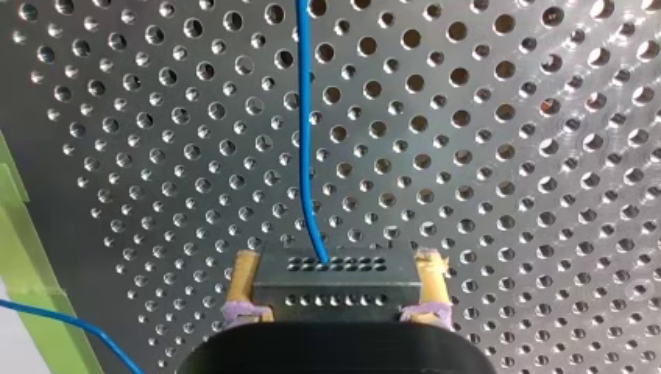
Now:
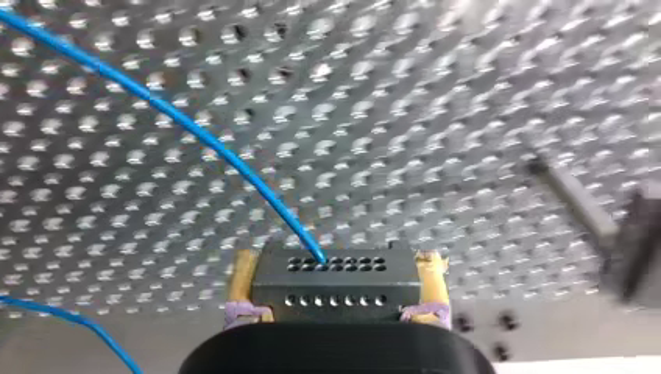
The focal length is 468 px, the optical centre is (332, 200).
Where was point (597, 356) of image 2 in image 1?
out of view
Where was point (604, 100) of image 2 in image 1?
out of view
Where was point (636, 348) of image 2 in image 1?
out of view
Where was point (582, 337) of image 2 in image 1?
out of view
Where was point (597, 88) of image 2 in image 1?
out of view
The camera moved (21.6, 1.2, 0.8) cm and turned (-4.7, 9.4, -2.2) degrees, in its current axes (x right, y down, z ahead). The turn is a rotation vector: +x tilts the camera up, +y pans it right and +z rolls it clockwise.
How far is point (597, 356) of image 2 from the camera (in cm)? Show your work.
Same point in image 1: out of view, so can't triangulate
Estimated depth: about 33.6 cm
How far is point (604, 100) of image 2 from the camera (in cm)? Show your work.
Same point in image 1: out of view, so can't triangulate
Estimated depth: about 23.7 cm
